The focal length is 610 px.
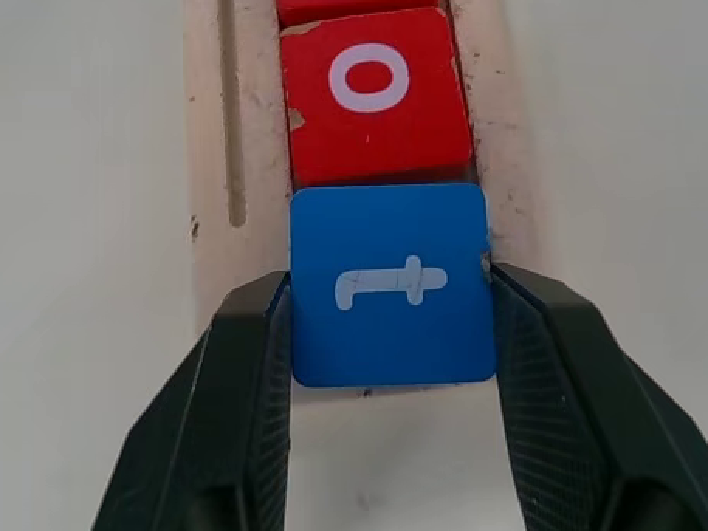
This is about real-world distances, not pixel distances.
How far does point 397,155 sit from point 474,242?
0.020 metres

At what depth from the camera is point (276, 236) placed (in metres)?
0.113

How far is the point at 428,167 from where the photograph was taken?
0.344 ft

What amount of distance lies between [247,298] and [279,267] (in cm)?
2.2

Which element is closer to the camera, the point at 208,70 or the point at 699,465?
the point at 699,465

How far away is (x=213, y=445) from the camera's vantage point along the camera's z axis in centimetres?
6.3

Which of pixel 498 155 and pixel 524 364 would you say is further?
pixel 498 155

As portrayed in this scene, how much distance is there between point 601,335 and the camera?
0.072 meters

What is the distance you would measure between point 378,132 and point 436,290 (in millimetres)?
30

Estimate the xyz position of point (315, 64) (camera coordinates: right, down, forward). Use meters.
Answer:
(-0.007, -0.035, 0.106)

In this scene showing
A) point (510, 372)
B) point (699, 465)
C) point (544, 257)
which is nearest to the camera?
point (699, 465)

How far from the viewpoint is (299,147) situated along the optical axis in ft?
0.341

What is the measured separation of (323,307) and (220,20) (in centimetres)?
6.6

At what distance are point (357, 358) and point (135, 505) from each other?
4.1 centimetres

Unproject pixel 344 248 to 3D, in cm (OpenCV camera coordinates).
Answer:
(-0.1, -0.3, 9.6)

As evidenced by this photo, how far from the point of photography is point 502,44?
11.8cm

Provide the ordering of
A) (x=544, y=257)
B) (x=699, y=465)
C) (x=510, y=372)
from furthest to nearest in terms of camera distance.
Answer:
(x=544, y=257)
(x=510, y=372)
(x=699, y=465)

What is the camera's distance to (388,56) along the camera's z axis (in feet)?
0.347

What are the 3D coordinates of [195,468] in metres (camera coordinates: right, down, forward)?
(-0.016, 0.020, 0.062)

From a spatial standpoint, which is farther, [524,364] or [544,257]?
[544,257]

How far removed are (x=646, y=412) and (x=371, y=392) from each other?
0.054 meters

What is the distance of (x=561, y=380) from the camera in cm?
6.7

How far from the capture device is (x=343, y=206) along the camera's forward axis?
100mm
